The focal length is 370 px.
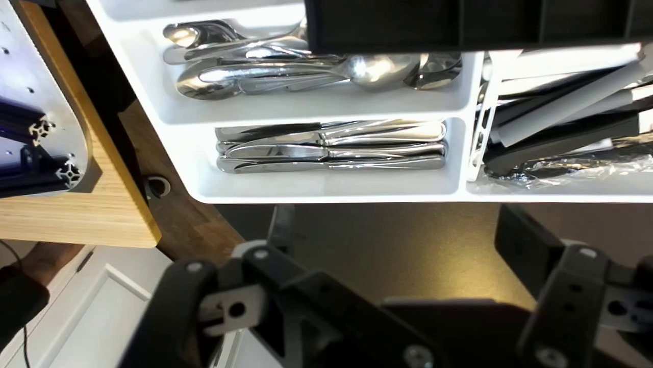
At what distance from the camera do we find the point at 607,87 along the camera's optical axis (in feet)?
0.929

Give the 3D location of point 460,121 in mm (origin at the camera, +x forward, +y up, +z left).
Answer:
(315, 53, -111)

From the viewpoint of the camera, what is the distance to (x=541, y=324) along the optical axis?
0.251ft

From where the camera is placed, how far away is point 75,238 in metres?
0.553

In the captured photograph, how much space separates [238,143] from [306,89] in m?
0.099

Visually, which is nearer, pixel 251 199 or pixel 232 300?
pixel 232 300

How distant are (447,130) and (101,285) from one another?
5.841 feet

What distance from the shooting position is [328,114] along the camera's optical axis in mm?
321

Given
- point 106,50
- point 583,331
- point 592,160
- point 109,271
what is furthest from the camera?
point 109,271

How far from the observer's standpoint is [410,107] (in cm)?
30.7

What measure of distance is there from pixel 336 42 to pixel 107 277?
1.893 metres

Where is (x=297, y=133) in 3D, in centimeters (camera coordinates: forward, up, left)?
(36.6, 5.0, 3.1)

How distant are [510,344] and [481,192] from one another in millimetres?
288

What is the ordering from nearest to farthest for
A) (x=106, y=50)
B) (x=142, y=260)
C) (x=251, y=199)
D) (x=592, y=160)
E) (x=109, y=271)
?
1. (x=592, y=160)
2. (x=251, y=199)
3. (x=106, y=50)
4. (x=109, y=271)
5. (x=142, y=260)

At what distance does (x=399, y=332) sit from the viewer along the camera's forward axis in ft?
0.244

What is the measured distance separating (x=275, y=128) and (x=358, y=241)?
201 mm

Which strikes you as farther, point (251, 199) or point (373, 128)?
point (251, 199)

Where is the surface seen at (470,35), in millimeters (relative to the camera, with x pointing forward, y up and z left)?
(128, 51, -48)

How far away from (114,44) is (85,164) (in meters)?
0.198

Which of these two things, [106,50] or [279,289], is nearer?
[279,289]

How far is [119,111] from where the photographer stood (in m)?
0.516

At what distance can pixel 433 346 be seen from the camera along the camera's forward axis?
0.234ft

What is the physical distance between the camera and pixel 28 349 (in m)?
1.372
